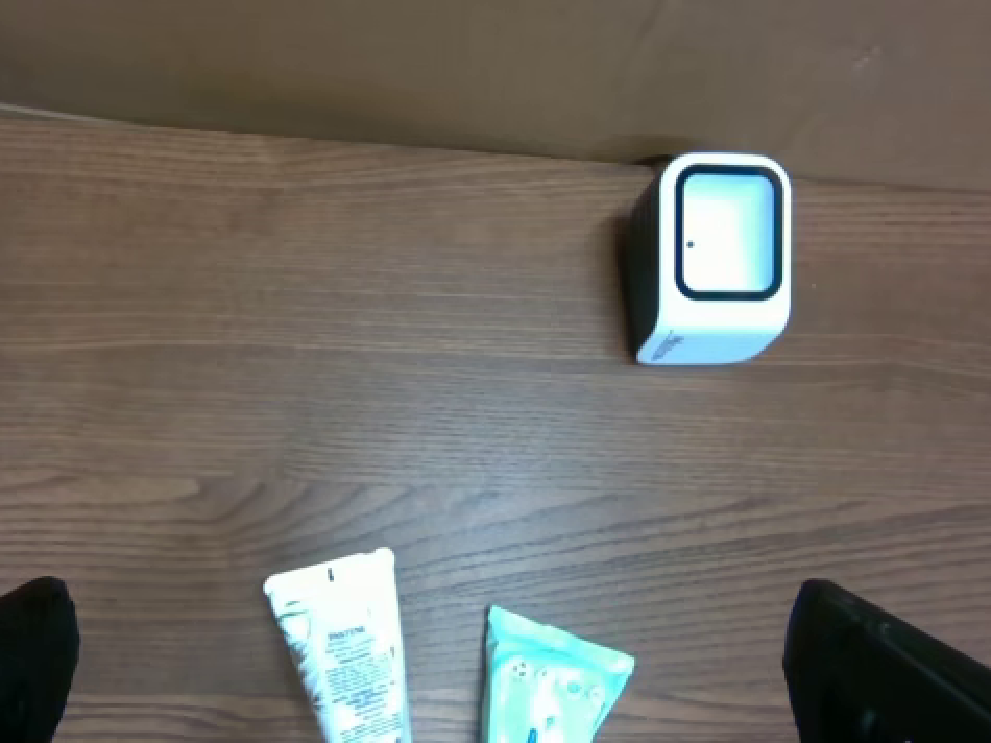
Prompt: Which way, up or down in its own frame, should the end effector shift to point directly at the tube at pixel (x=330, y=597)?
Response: Go down.

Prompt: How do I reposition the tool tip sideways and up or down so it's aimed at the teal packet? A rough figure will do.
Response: Correction is 0.08 m right and 0.25 m down.

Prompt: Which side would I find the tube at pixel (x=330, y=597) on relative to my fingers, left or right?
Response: Hmm, left.

